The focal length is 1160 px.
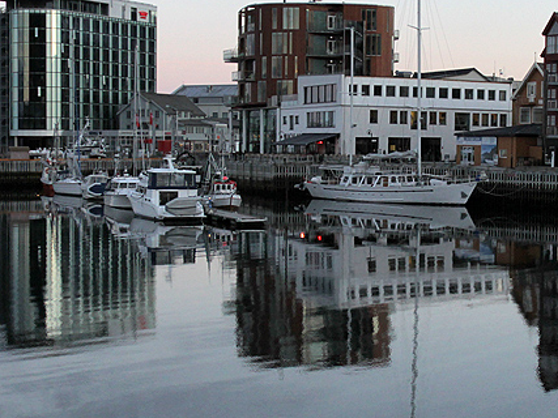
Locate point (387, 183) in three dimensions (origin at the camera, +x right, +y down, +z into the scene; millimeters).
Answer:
(6189, -1498, 69974)

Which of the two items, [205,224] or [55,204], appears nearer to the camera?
[205,224]

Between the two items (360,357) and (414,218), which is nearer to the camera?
(360,357)

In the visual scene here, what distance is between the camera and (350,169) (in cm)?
7403

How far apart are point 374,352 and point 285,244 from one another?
22.6m

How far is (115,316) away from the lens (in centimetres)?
2719

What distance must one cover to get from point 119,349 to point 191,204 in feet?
109

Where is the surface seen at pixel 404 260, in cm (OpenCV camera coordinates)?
(419, 176, 4103)

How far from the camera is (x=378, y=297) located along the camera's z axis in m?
31.9

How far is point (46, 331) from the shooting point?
2494 cm

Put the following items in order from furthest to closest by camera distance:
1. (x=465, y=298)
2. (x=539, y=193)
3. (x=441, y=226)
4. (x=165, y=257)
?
(x=539, y=193) → (x=441, y=226) → (x=165, y=257) → (x=465, y=298)

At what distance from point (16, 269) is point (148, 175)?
25188 mm

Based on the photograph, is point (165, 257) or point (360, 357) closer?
point (360, 357)

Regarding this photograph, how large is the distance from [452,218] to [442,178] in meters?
10.9

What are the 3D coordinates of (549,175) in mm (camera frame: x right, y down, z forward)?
(14764, -1870, 67862)

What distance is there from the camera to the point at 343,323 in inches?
1070

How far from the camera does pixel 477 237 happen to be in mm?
49992

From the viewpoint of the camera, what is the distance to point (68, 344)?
23.4 metres

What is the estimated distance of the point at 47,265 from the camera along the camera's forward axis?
38.1 m

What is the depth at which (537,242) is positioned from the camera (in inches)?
1861

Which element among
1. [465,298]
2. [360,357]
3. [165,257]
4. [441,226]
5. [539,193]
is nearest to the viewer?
[360,357]

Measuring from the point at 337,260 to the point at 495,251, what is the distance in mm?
6762

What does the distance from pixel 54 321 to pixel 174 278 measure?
8434mm
